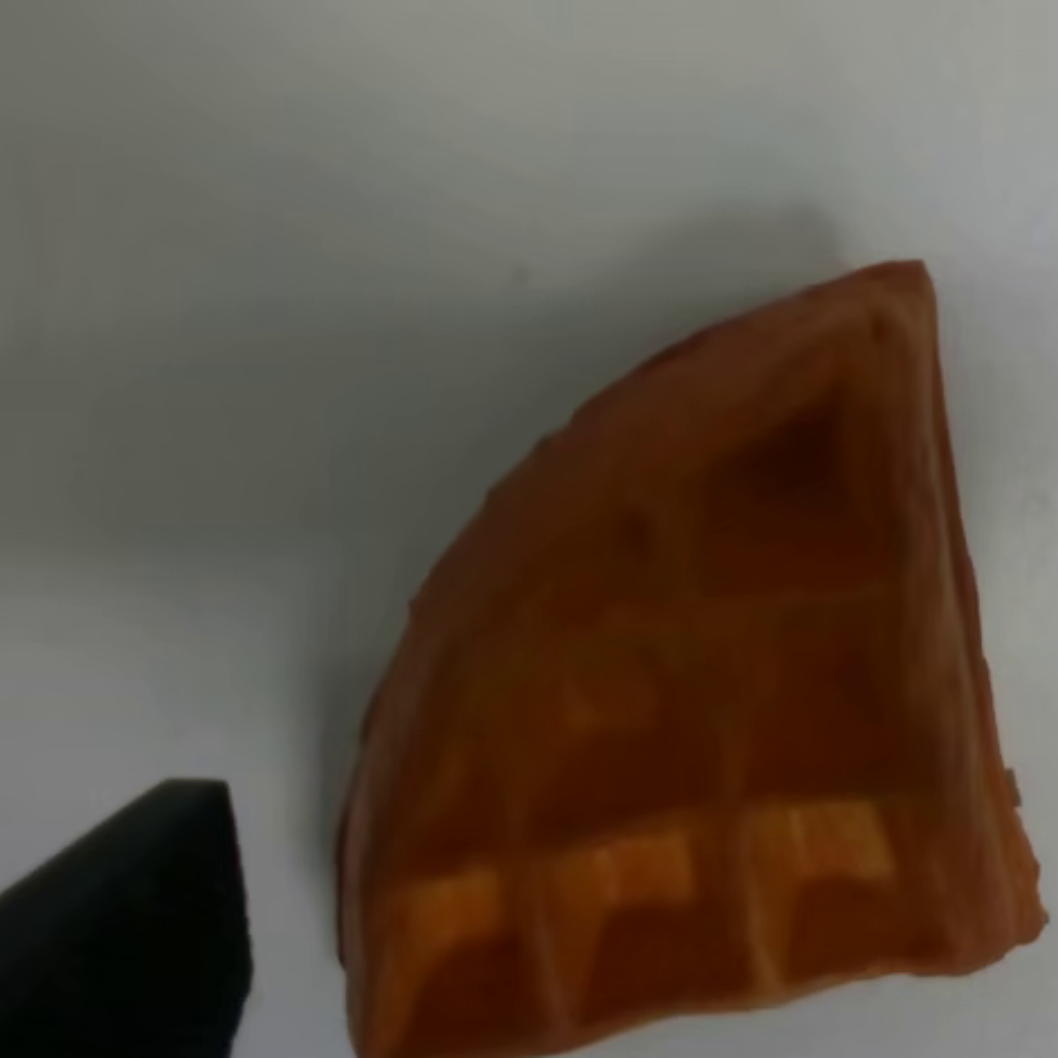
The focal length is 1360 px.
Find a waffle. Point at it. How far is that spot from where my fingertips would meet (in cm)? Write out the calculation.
Where the fingertips would meet: pixel (749, 880), depth ≈ 12.0 cm
Waffle: pixel (679, 769), depth ≈ 14.4 cm
Ahead = object depth - fingertip depth = 14.4 - 12.0 = 2.4 cm
Right of the fingertips ≈ -0.7 cm
Down from the fingertips ≈ -0.6 cm
Total distance = √(ahead² + right² + down²) = √(2.4² + (-0.7)² + (-0.6)²) = 2.6 cm
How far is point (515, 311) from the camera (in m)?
0.162
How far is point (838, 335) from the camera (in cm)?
13.4
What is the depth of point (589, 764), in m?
0.143
